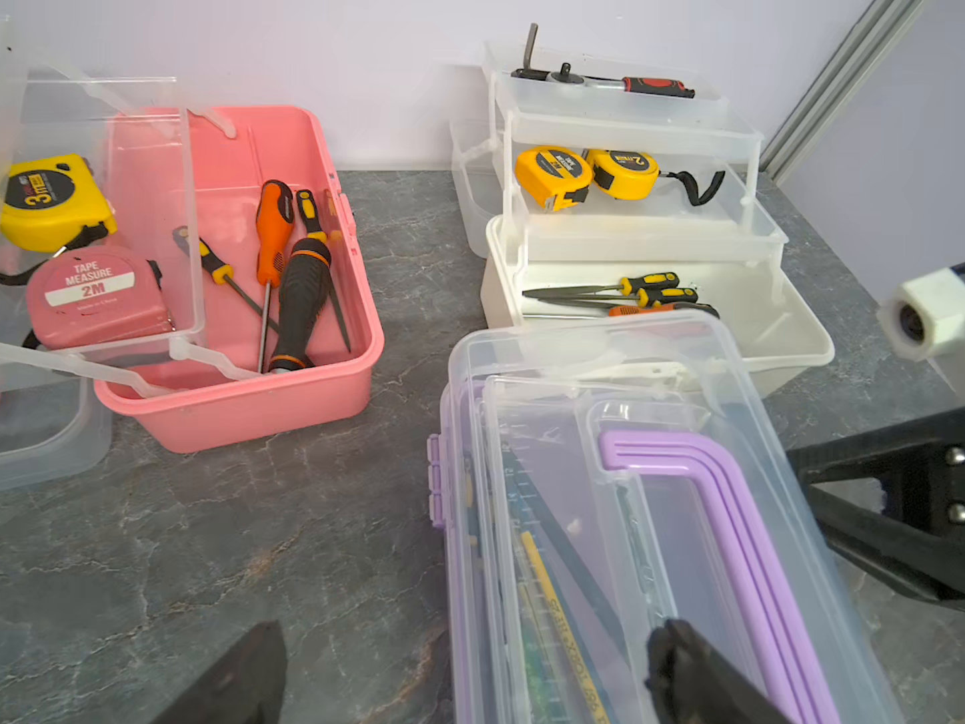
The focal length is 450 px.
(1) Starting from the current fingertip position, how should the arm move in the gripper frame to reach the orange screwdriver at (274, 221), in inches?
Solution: 6.2 inches to the left / 1.5 inches up / 13.4 inches forward
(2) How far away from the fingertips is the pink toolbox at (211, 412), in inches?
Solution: Approx. 9.0 inches
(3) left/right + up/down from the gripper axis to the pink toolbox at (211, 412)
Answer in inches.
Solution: 5.8 inches to the left / 1.6 inches down
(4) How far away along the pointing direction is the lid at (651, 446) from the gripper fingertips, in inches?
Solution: Approx. 3.8 inches
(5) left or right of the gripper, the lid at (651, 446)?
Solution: Right
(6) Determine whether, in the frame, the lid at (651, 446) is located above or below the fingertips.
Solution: Above
